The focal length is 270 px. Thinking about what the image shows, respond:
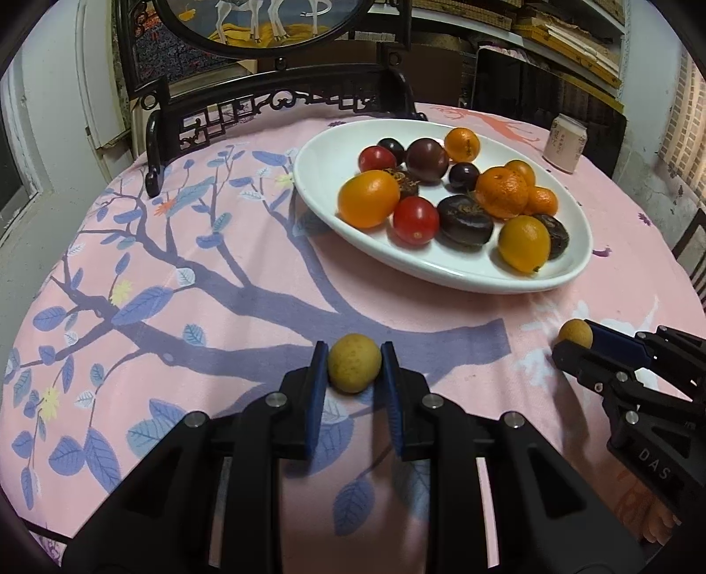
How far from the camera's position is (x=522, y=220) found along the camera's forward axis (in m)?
0.143

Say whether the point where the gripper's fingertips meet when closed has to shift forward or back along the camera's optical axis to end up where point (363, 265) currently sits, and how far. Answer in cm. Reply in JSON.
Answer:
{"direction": "forward", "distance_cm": 3.7}

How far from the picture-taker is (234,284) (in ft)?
0.515

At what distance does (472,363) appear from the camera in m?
0.127

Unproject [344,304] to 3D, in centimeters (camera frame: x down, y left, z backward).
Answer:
(1.4, 0.5, -14.9)

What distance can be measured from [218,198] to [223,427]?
21.0cm

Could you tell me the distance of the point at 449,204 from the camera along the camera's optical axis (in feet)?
0.540

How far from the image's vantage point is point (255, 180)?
23.4cm

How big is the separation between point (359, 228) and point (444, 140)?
7.86 inches

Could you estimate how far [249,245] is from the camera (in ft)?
0.584

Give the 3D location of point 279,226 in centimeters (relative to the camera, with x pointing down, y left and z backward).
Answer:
(-3.9, 5.3, -18.9)

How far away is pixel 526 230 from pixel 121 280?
0.967 ft

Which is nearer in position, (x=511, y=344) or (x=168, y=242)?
(x=511, y=344)

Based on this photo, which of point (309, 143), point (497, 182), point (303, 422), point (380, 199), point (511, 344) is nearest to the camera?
point (303, 422)

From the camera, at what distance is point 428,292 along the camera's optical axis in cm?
15.5

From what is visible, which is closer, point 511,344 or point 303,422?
point 303,422

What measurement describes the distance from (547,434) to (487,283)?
9.0 centimetres

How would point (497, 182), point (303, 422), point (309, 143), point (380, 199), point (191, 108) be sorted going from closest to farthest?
point (303, 422) < point (380, 199) < point (497, 182) < point (309, 143) < point (191, 108)

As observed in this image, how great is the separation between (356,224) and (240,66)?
107.2 cm

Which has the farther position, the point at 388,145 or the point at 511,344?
the point at 388,145

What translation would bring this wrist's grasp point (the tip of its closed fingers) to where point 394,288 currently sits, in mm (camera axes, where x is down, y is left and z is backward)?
(-30, -24, -27)

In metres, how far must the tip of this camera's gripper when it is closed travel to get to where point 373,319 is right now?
0.022

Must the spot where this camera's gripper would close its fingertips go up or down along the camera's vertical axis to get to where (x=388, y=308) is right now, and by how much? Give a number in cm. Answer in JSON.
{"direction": "up", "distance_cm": 1.9}

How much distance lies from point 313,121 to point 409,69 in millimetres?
799

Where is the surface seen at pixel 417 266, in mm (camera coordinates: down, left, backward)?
(-6, -30, -122)

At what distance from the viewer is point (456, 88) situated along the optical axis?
84.5 centimetres

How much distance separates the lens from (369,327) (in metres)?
0.140
